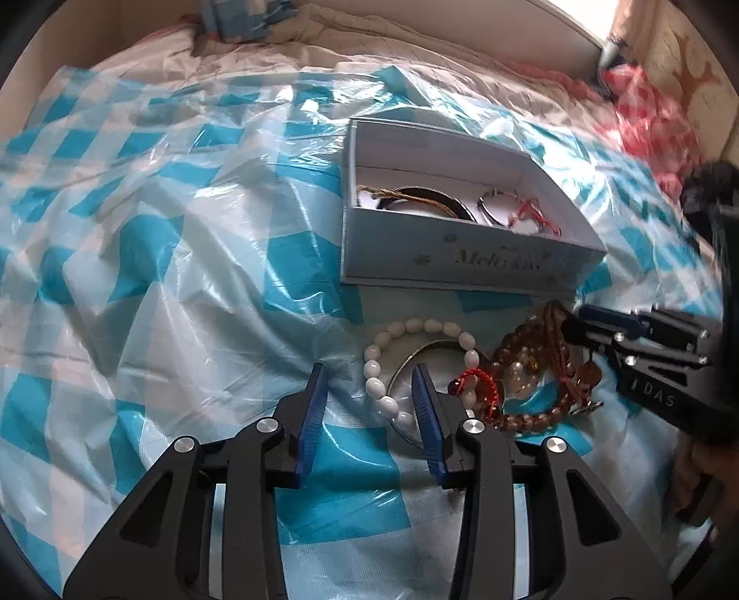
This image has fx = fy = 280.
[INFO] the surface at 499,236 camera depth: 13 centimetres
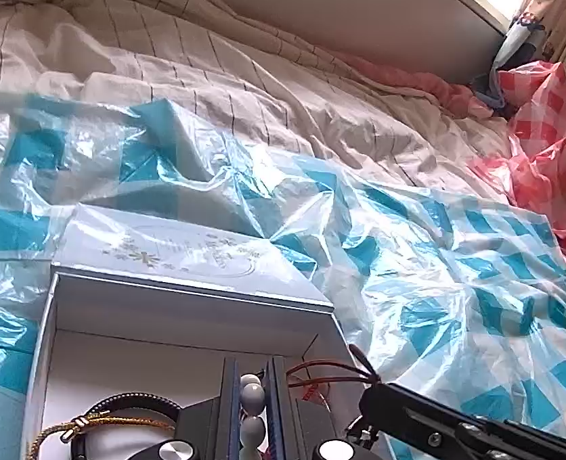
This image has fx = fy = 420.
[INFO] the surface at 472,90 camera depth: 115 centimetres
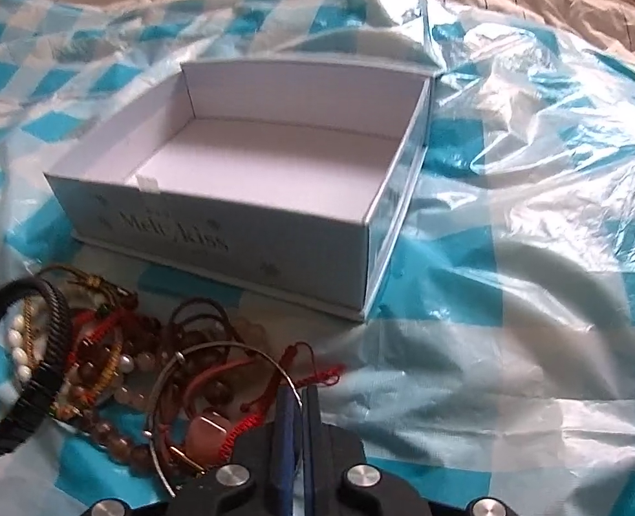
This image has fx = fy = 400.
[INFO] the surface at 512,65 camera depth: 28 centimetres
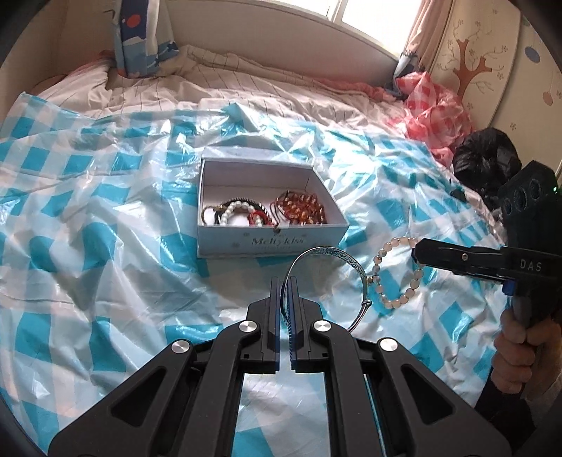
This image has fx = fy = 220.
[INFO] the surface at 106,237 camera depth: 18 centimetres
